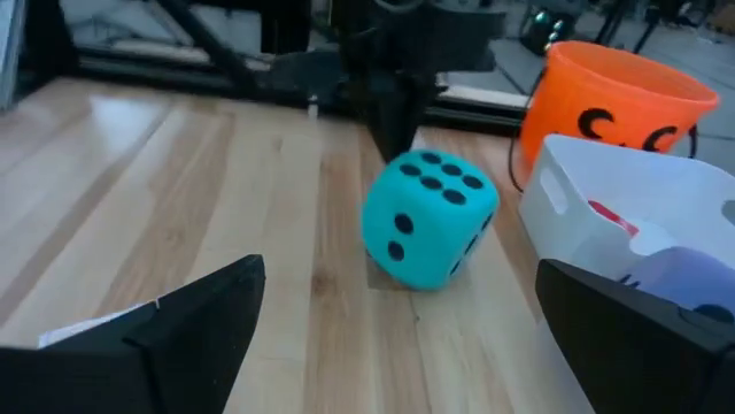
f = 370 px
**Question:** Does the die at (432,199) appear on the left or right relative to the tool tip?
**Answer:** right

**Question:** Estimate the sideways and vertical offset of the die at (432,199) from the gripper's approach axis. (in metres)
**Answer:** 0.031 right / 0.026 down

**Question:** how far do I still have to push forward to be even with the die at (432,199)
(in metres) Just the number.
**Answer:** 0.138

